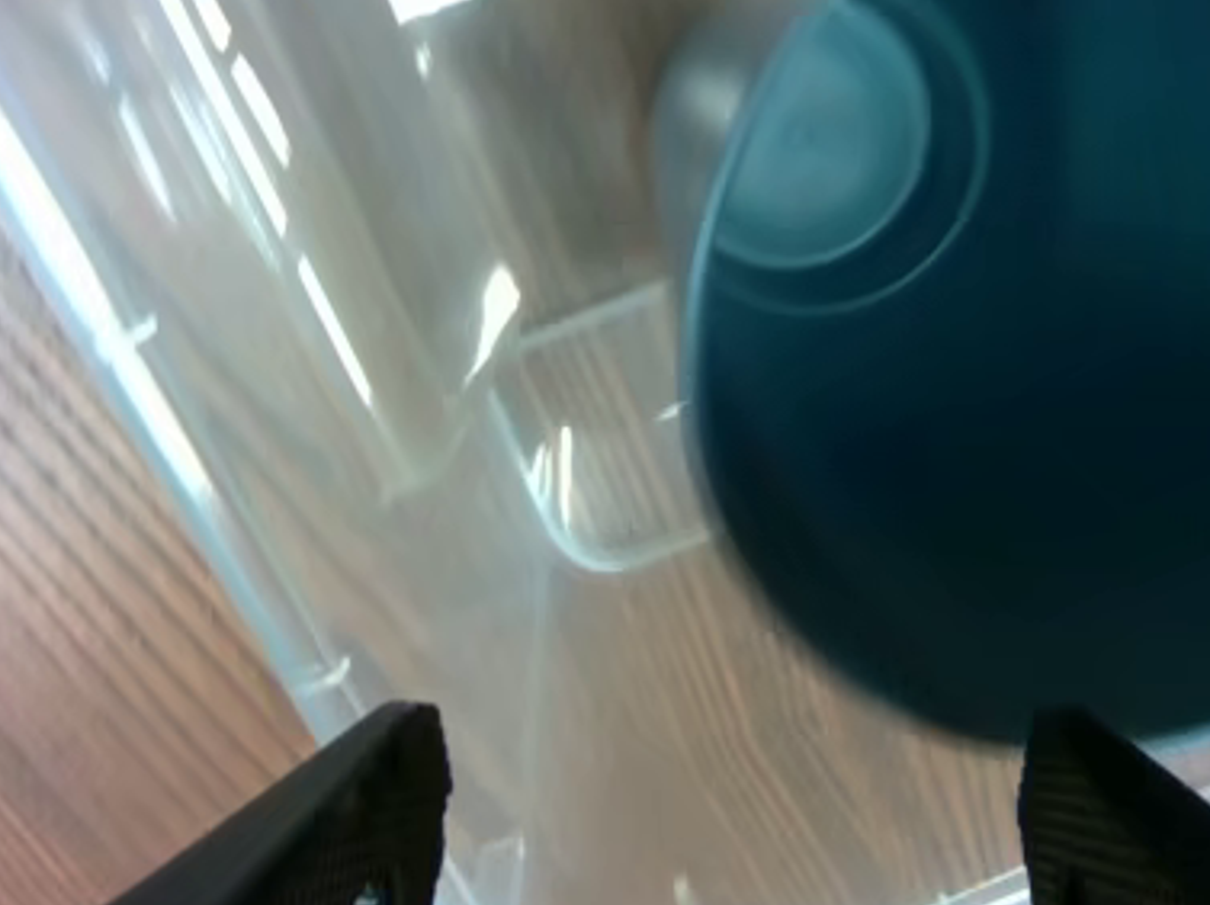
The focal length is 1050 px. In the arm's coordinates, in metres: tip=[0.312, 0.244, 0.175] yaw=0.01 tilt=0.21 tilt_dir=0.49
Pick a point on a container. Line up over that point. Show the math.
Container: at (287, 33)
Spot straight below the gripper: (586, 294)
Offset right in the picture ≈ -0.065 m
Offset up in the picture ≈ 0.063 m
Picture right, in the arm's axes = (cos(yaw), sin(yaw)) = (cos(0.01), sin(0.01)) = (1.000, 0.010)
Picture up, in the arm's axes = (-sin(yaw), cos(yaw)) = (-0.010, 1.000)
Move = offset right × picture right + offset up × picture up = -0.065 × (1.000, 0.010) + 0.063 × (-0.010, 1.000) = (-0.066, 0.062) m
Goal = tip + move = (0.312, 0.244) + (-0.066, 0.062) = (0.246, 0.306) m
Length of the move = √((-0.066)² + 0.062²) = 0.091 m
Lined up to begin with (within 0.02 m)? 0.091 ≥ 0.02, so no
